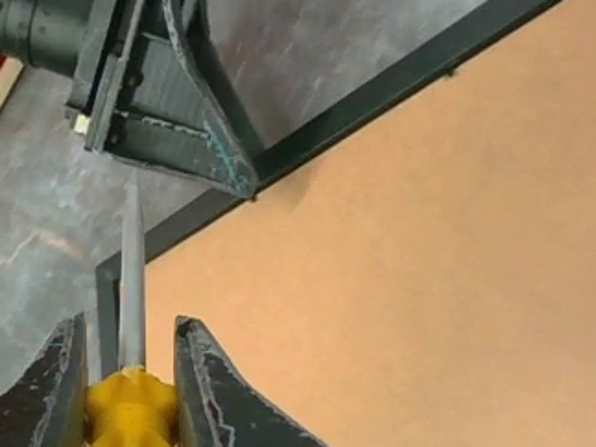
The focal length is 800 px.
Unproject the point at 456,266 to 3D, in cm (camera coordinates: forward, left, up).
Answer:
(34.9, -6.4, -1.8)

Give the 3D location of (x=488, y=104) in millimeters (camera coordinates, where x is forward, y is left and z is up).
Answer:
(364, -79, 51)

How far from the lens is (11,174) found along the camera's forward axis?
0.670m

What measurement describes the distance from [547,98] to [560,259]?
0.068m

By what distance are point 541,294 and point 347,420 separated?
9.7cm

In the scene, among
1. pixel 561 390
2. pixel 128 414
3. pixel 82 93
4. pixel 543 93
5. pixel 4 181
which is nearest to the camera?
pixel 128 414

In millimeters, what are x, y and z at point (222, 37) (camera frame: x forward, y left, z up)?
(528, 51, 122)

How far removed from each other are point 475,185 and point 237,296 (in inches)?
5.39

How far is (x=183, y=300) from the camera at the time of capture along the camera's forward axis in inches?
17.73

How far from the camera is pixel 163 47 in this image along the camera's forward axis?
37.2 centimetres

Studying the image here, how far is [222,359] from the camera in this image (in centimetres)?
11.7

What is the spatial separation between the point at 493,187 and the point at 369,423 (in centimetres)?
11.2

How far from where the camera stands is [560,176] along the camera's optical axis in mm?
334

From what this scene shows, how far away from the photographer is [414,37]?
42.4 centimetres

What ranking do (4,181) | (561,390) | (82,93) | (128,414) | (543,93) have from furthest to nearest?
1. (4,181)
2. (82,93)
3. (543,93)
4. (561,390)
5. (128,414)

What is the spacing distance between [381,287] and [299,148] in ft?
0.331

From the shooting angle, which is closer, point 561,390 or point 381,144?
point 561,390

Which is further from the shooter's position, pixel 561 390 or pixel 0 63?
pixel 0 63

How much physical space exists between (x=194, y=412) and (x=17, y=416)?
0.070ft

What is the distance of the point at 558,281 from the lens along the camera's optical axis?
12.61 inches

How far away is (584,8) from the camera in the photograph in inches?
13.76

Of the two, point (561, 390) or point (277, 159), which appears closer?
point (561, 390)

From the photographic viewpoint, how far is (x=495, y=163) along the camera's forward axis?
35.3 cm
